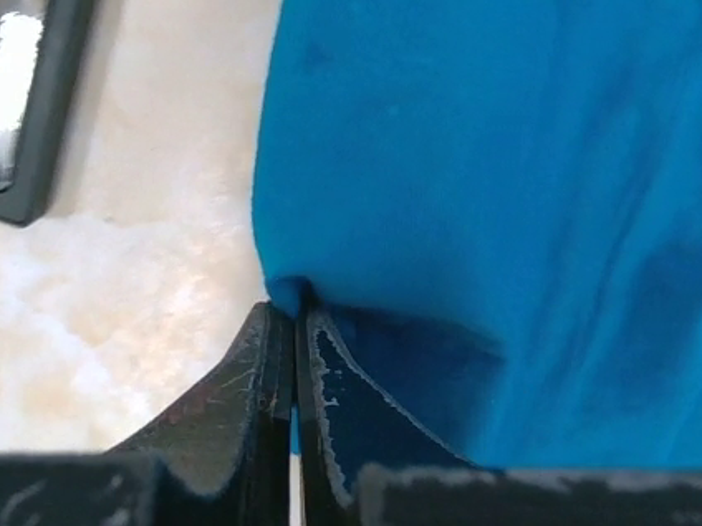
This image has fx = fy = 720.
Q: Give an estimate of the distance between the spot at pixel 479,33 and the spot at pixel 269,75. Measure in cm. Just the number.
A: 4.4
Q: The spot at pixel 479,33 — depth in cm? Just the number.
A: 14.4
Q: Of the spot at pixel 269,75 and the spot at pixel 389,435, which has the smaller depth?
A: spot at pixel 389,435
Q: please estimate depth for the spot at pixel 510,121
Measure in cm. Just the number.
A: 14.9
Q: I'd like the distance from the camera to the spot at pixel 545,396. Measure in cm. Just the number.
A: 16.5
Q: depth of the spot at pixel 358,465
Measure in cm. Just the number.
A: 7.2
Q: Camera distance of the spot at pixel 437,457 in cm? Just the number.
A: 7.8
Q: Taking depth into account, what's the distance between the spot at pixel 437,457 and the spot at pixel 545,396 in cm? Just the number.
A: 9.4
